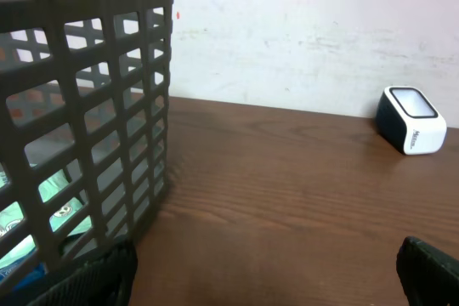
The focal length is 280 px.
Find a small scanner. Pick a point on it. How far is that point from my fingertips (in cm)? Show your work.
Where the fingertips would meet: at (262, 251), depth ≈ 9.5 cm
Small scanner: at (410, 121), depth ≈ 46.7 cm
Forward = object depth - fingertip depth = 46.7 - 9.5 = 37.2 cm
Right of the fingertips ≈ 24.7 cm
Down from the fingertips ≈ -8.9 cm
Distance = sqrt(forward^2 + right^2 + down^2) = sqrt(37.2^2 + 24.7^2 + (-8.9)^2) = 45.5 cm
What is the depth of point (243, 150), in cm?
45.5
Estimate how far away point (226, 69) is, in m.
0.581
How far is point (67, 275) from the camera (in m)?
0.067
